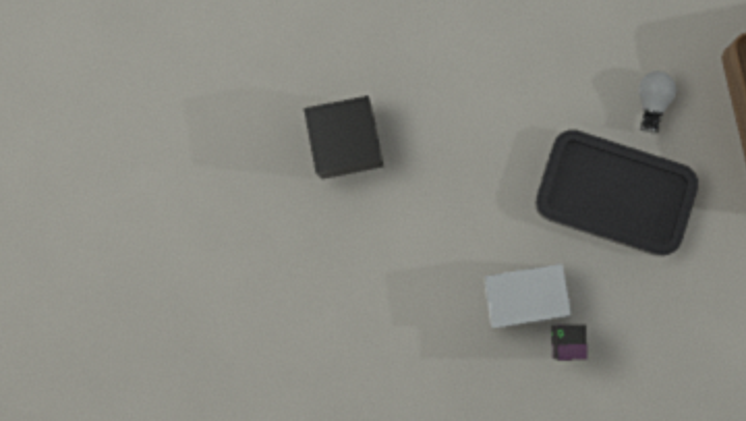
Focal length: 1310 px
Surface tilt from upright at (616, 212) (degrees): 90°
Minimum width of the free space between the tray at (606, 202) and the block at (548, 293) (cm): 2.7 cm
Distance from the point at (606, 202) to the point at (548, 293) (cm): 8.2 cm
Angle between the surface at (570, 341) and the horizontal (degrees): 0°
